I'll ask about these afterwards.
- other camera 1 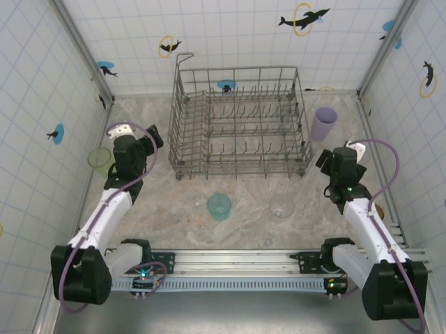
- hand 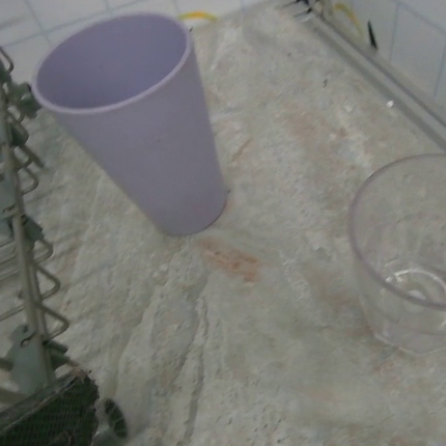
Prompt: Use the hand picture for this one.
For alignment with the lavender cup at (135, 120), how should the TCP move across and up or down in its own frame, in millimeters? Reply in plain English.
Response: Needs 77 mm to the left and 41 mm up to point at the lavender cup at (135, 120).

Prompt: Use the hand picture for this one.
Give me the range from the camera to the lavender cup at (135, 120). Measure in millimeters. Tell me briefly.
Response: 200 mm from the camera.

